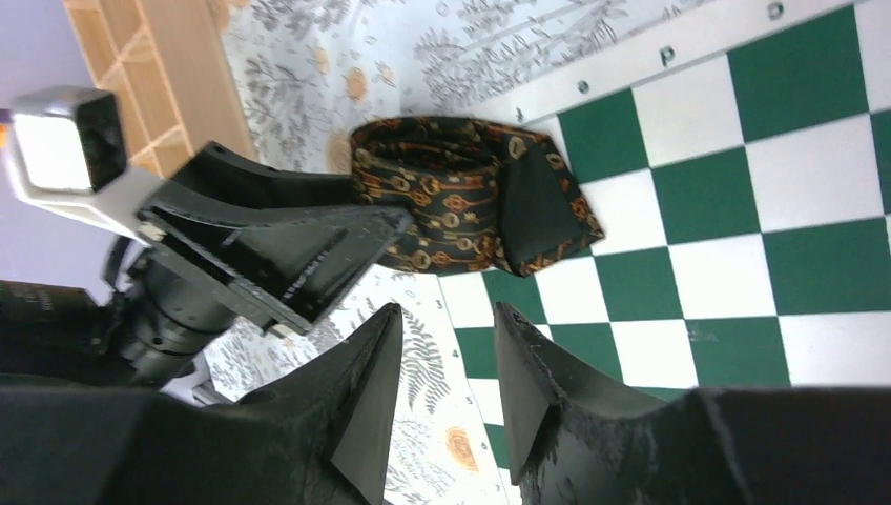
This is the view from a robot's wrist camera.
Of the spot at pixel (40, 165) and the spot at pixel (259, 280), the spot at pixel (40, 165) is higher.
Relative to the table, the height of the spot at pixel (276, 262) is 102 millimetres.
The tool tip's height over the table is 115 millimetres.
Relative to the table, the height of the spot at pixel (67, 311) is 178 millimetres.
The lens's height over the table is 218 millimetres.
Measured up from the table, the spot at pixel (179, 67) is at 43 millimetres.
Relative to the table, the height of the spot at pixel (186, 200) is 132 millimetres.
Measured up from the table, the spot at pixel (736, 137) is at 0 millimetres.
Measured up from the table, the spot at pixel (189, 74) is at 36 millimetres.
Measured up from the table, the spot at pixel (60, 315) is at 181 millimetres.
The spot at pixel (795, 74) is 0 millimetres above the table.
